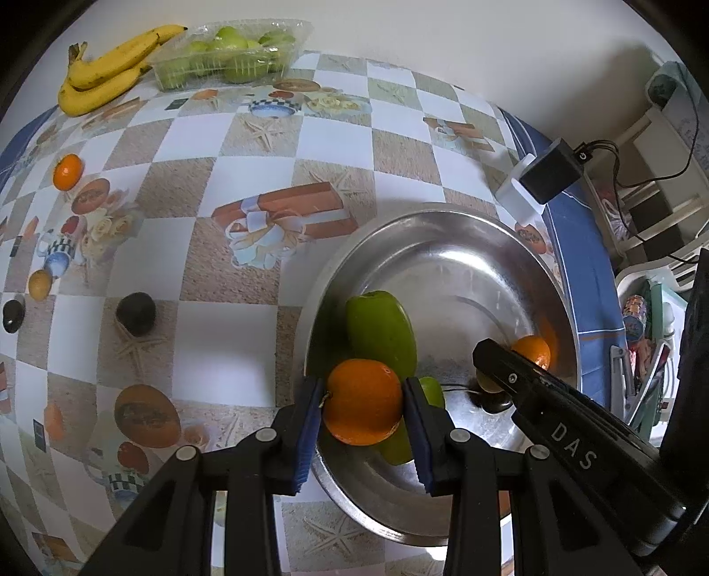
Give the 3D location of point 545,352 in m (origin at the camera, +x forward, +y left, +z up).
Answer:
(0.172, -0.143, -0.032)

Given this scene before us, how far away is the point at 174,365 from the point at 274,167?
16.1cm

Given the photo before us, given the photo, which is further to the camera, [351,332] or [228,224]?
[228,224]

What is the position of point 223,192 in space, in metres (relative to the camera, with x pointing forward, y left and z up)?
(0.169, 0.100, 0.088)

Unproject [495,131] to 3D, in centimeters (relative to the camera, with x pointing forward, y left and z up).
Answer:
(28.8, -19.2, 25.4)

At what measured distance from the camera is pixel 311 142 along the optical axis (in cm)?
20.0

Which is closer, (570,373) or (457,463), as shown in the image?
(457,463)

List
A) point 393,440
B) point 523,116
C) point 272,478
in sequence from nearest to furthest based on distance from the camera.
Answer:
1. point 272,478
2. point 393,440
3. point 523,116

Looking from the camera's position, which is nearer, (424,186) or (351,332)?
(351,332)

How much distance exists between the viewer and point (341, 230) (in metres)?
0.186

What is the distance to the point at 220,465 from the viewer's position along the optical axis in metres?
0.065

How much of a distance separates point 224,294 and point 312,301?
64 mm

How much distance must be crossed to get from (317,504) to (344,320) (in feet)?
0.387

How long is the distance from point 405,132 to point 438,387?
0.800 ft

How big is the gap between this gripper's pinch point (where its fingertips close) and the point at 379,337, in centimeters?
2.7

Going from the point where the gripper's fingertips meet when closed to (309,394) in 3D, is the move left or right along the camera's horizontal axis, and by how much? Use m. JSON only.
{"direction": "left", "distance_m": 0.019}

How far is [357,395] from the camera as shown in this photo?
10.8 centimetres

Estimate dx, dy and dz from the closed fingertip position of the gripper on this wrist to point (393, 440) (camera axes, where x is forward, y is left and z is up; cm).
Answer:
(0.2, -1.8, -3.4)

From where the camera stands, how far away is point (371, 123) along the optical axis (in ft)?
0.739

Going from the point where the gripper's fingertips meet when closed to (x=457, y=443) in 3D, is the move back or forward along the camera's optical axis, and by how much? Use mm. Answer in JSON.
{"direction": "back", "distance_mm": 59}

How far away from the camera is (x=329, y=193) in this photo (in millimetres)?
191

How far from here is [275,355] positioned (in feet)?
0.510

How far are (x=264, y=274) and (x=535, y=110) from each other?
1.770 ft

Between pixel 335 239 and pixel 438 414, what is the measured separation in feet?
0.439

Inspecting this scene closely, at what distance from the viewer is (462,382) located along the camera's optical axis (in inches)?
7.18

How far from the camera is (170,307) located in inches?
5.65

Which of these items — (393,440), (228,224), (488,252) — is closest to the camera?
(393,440)
